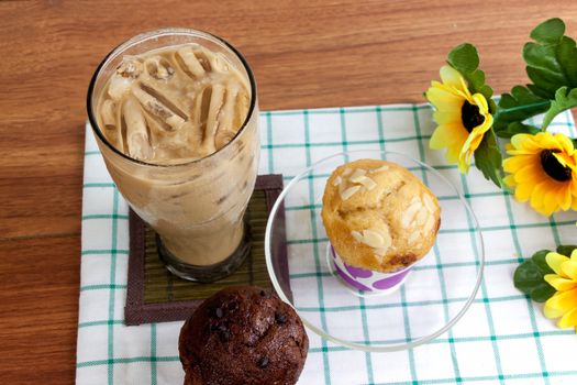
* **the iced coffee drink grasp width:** 8.6 cm.
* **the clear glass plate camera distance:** 72.4 cm.
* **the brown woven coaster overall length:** 11.5 cm.
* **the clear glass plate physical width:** 13.6 cm.
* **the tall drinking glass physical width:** 8.1 cm.
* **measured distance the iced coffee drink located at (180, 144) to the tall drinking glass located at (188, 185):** 2.4 cm.
